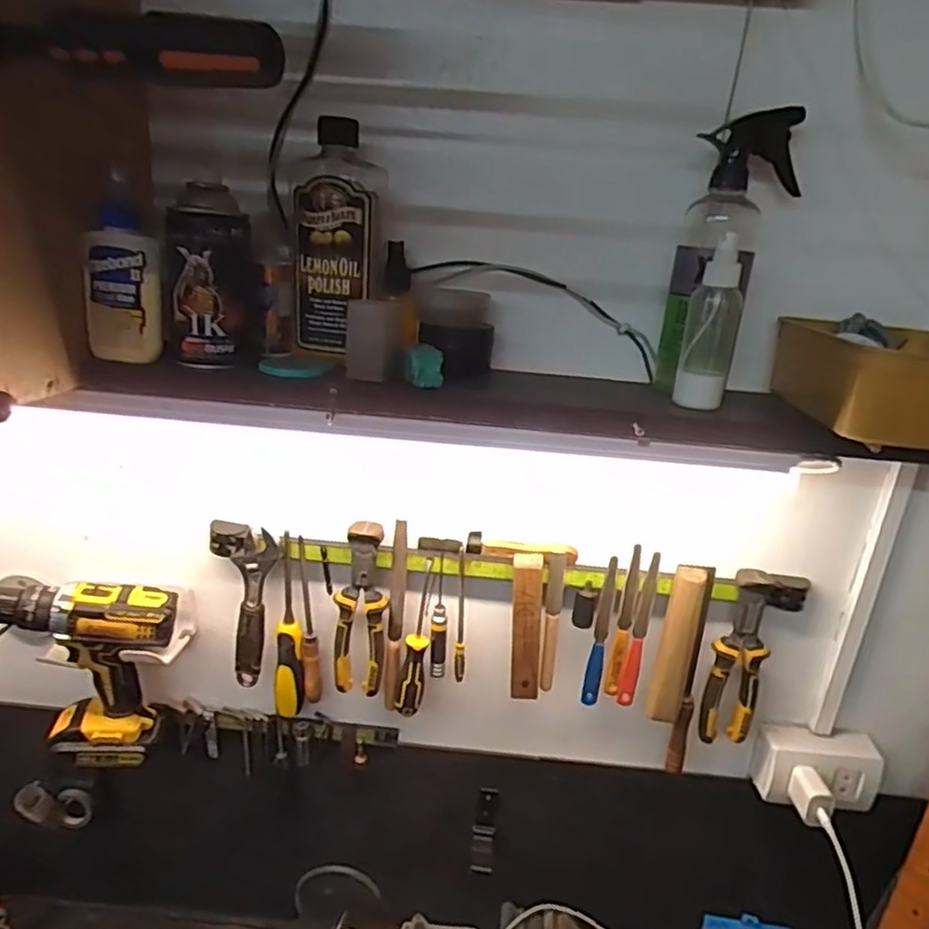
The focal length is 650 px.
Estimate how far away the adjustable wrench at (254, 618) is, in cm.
73.1
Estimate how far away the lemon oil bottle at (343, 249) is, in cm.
57.3
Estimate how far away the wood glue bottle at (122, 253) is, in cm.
52.7
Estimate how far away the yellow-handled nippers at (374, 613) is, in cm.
71.9
